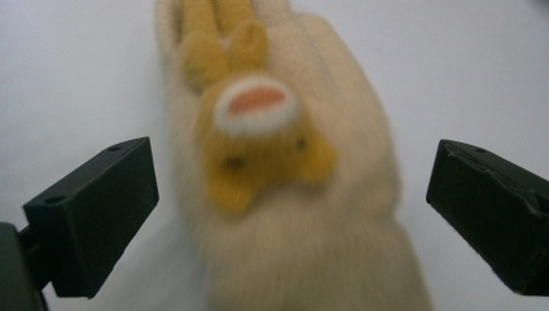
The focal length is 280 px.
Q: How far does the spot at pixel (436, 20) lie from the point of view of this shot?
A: 0.183 m
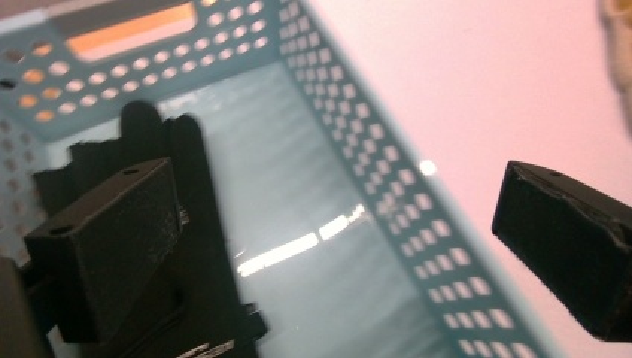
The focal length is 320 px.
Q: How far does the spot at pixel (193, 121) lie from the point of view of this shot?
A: 0.222 m
